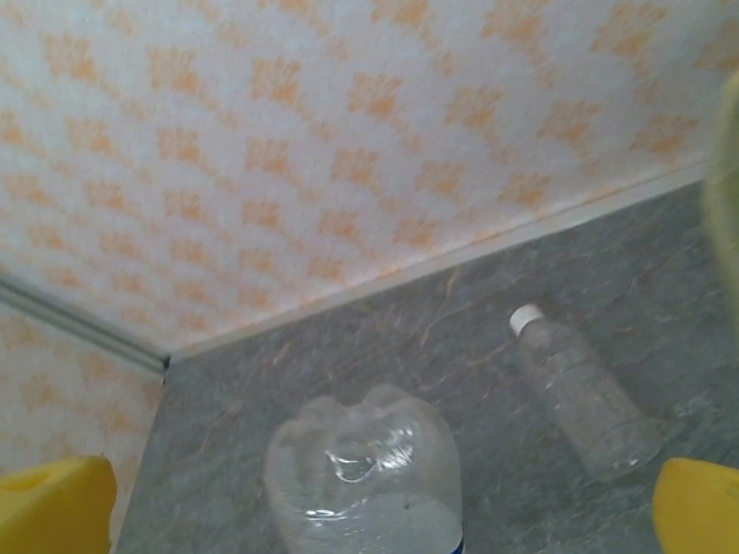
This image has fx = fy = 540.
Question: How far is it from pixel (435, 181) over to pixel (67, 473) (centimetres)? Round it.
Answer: 54 cm

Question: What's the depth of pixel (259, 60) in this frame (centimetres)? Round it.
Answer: 49 cm

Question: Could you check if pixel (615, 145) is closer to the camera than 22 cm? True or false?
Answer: false

